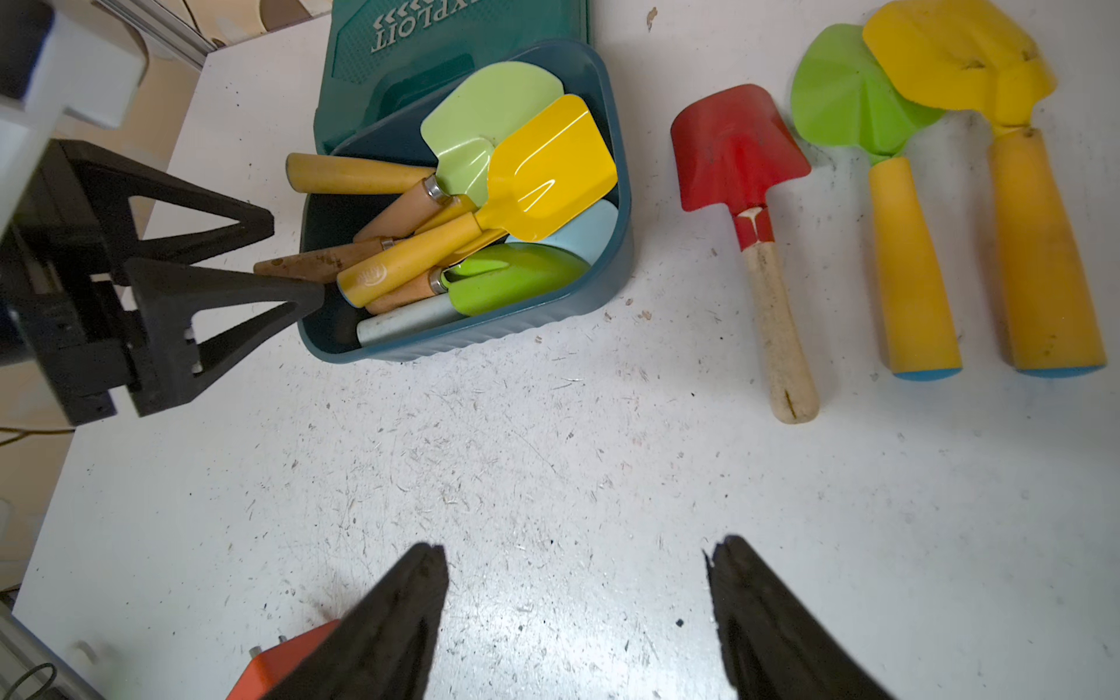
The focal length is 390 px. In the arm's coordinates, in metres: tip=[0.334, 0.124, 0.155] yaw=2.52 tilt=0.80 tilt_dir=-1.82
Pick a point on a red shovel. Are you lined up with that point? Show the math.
Red shovel: pixel (740, 151)
Where the gripper would land if lowered straight down: (658, 503)
Offset right in the image: about 0.060 m
Offset up in the image: about 0.184 m
Image right, in the arm's axes = (cos(yaw), sin(yaw)) = (cos(2.52), sin(2.52)) = (-0.813, 0.582)
Image up, in the arm's axes = (-sin(yaw), cos(yaw)) = (-0.582, -0.813)
Move = offset right * image right + offset up * image up = 0.060 * (-0.813, 0.582) + 0.184 * (-0.582, -0.813) = (-0.156, -0.115) m
Goal = tip + move = (0.334, 0.124) + (-0.156, -0.115) = (0.178, 0.009) m
Length of the move = sqrt((-0.156)^2 + (-0.115)^2) = 0.194 m
Lined up (within 0.02 m)? 0.194 >= 0.02, so no
